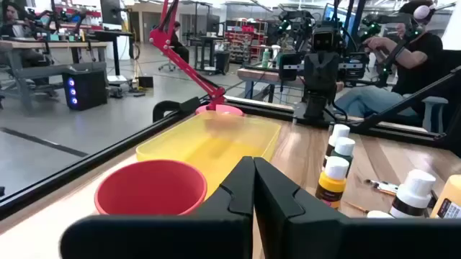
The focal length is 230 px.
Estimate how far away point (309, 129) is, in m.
0.672
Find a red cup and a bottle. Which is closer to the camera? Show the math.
Red cup: at (155, 187), depth ~ 23.3 cm
Bottle: at (332, 180), depth ~ 30.5 cm
Comparison: 23.3 < 30.5
Answer: red cup
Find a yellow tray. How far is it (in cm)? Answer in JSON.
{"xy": [209, 142], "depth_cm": 54.3}
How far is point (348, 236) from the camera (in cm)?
3.5
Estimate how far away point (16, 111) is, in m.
2.823
